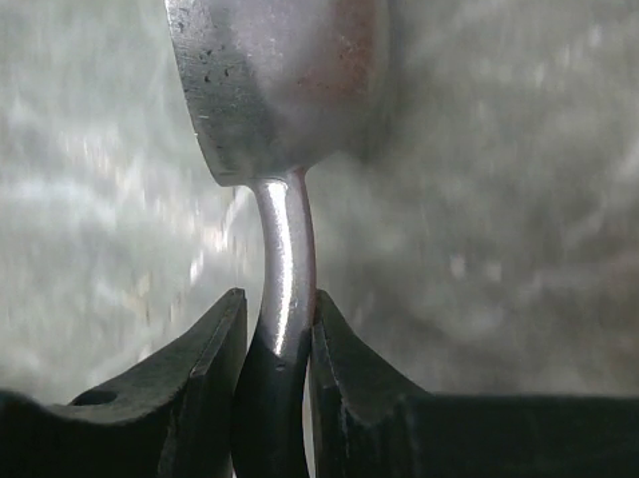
Prompt: Check whether the scoop located at 276,4 sits less than 0.034 metres away from the jaw tips.
Response: No.

